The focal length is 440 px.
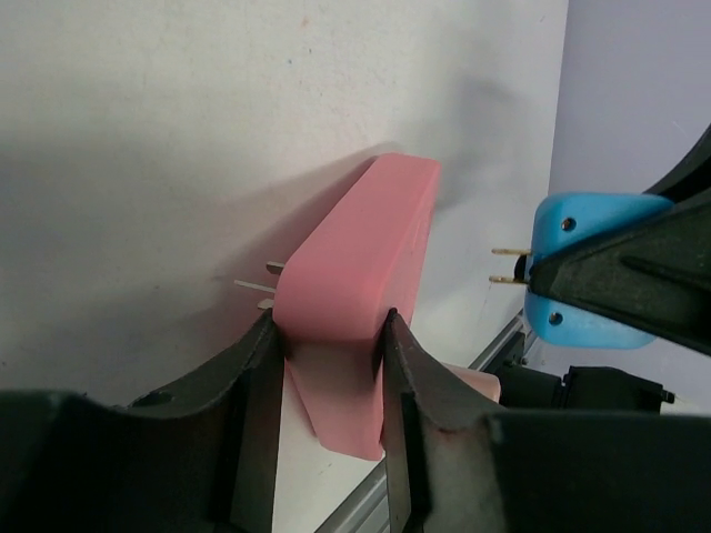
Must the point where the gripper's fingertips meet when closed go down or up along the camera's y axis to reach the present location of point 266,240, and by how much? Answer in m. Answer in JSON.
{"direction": "up", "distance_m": 0.029}

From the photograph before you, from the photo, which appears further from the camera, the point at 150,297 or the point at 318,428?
the point at 318,428

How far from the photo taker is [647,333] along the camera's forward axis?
0.169m

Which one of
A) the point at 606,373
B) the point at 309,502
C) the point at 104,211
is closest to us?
the point at 104,211

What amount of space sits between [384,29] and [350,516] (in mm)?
276

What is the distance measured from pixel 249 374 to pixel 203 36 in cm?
10.9

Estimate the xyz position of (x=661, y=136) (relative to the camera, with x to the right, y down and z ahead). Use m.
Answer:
(0.410, -0.178, 0.573)

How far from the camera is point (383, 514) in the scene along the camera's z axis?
301 mm

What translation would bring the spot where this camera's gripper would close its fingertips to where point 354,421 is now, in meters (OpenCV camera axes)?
(0.006, 0.042, 0.021)

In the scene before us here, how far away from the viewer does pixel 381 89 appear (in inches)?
8.77

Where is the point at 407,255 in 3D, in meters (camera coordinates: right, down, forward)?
(0.020, -0.005, 0.164)

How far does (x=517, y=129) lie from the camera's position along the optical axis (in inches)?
16.99

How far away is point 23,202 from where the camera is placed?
4.07 inches

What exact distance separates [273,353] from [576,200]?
0.431ft

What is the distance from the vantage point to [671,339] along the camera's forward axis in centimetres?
16.6

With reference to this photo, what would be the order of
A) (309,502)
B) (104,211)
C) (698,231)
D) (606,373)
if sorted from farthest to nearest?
1. (606,373)
2. (309,502)
3. (698,231)
4. (104,211)

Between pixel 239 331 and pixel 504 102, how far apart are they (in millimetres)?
332

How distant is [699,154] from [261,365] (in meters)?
0.203

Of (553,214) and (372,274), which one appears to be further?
(553,214)

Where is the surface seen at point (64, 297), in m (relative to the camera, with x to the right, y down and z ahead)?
(-0.077, 0.007, 0.114)

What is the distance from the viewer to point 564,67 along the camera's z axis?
0.619 metres

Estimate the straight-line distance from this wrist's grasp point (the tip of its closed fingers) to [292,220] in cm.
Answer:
5.5

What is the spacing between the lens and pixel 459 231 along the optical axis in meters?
0.342

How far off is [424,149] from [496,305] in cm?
24.7

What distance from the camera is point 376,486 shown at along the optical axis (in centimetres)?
28.4

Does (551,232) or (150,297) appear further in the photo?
(551,232)

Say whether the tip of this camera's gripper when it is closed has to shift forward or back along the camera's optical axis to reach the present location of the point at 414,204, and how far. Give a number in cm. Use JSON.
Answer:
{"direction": "forward", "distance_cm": 2.1}
